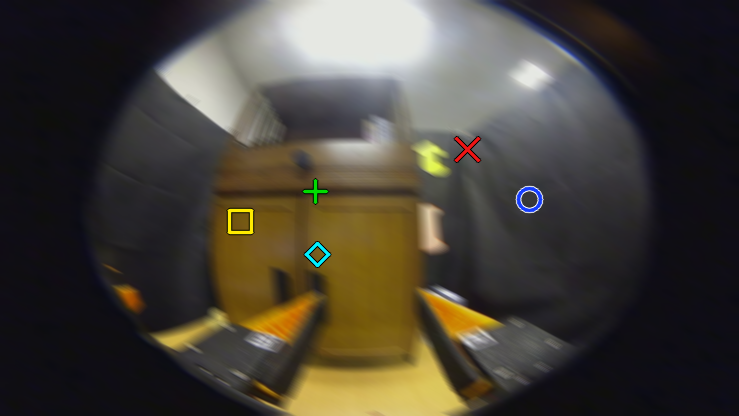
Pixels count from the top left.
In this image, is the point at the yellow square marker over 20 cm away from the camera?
yes

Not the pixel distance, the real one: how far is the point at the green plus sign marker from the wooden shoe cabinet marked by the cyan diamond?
approximately 15.8 cm

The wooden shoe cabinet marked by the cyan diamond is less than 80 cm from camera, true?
yes

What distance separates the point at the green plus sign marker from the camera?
approximately 40.1 cm

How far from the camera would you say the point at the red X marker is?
approximately 105.2 cm

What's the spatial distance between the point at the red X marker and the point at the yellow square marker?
approximately 127.9 cm

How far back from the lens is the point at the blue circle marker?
approximately 59.4 cm

